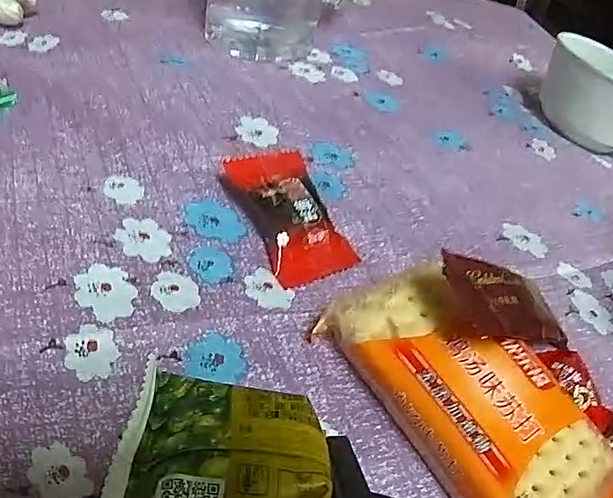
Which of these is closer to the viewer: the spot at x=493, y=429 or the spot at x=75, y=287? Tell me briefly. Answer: The spot at x=493, y=429, by the look of it.
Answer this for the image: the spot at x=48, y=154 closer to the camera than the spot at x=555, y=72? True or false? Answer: true
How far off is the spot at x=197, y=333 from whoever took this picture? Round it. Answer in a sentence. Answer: It's about 0.18 meters away.
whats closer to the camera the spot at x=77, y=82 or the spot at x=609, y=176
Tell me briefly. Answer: Should be the spot at x=77, y=82.
